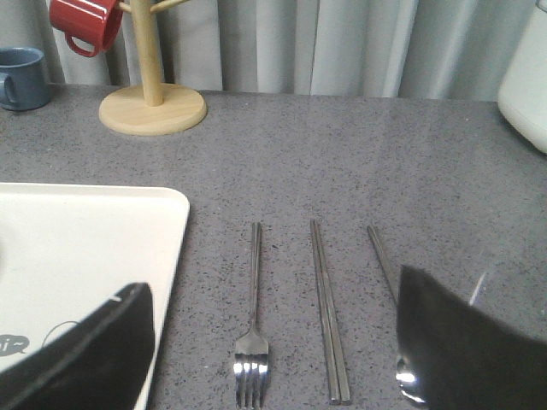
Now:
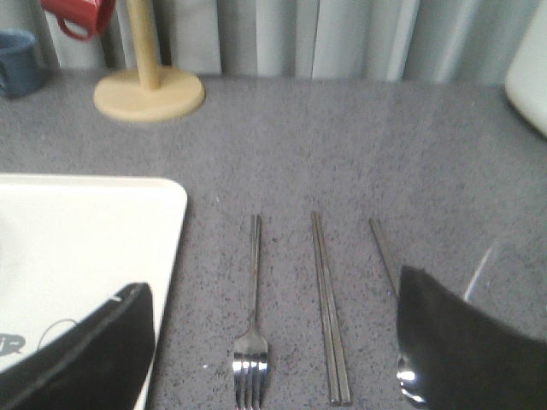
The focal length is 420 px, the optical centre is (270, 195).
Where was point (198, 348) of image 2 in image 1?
[200, 350]
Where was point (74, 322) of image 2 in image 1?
[75, 322]
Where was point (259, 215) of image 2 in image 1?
[259, 223]
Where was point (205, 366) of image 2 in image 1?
[206, 367]
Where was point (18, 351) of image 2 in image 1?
[22, 351]
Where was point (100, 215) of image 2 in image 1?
[104, 222]
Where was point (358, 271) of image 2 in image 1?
[357, 276]
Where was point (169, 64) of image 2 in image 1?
[172, 82]
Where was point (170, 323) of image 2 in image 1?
[172, 325]
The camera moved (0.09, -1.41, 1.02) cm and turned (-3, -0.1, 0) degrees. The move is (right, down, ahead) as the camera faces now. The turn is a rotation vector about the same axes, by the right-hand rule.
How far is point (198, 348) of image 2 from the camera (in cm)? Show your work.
Match in image 1: (200, 350)
Lens distortion: small
With the camera's turn undone = (200, 350) rotated by (3, 0.1, 0) degrees = (202, 325)
Shift in y = 325 - 348 = -23 px
Pixels from centre = 325 - 195 = 130 px
Depth = (focal length × move down - pixels from centre × move ahead) / shift = (420 × (-1.41) - 130 × 1.02) / (-23) = (-592.2 - 132.6) / (-23) = -724.8 / (-23) = 31.5 cm
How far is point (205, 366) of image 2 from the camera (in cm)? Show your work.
Match in image 1: (206, 367)
Lens distortion: small
With the camera's turn undone = (206, 367) rotated by (3, 0.1, 0) degrees = (208, 342)
Shift in y = 342 - 366 = -24 px
Pixels from centre = 342 - 195 = 147 px
Depth = (focal length × move down - pixels from centre × move ahead) / shift = (420 × (-1.41) - 147 × 1.02) / (-24) = (-592.2 - 149.94) / (-24) = -742.14 / (-24) = 30.9 cm
